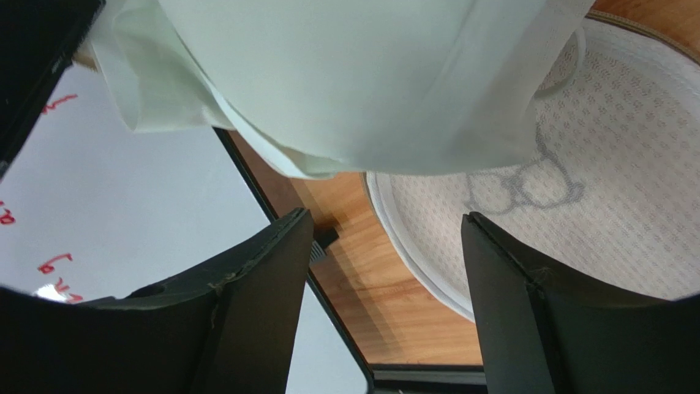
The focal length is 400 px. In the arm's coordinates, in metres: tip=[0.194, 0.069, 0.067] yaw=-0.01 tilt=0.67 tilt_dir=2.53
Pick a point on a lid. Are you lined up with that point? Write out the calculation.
Lid: pixel (634, 201)
Where the gripper would land if lowered vertically: (449, 159)
Gap right in the image: about 0.078 m
Gap up in the image: about 0.004 m
Image right, in the arm's axes = (cos(yaw), sin(yaw)) = (cos(-0.01), sin(-0.01)) = (1.000, -0.010)
Image up, in the arm's axes = (-sin(yaw), cos(yaw)) = (0.010, 1.000)
Move = gap right * image right + gap up * image up = 0.078 * (1.000, -0.010) + 0.004 * (0.010, 1.000) = (0.078, 0.003) m
Goal = tip + move = (0.194, 0.069) + (0.078, 0.003) = (0.272, 0.072) m
Distance to move = sqrt(0.078^2 + 0.003^2) = 0.078 m
Lined up (within 0.02 m)? 0.078 >= 0.02, so no
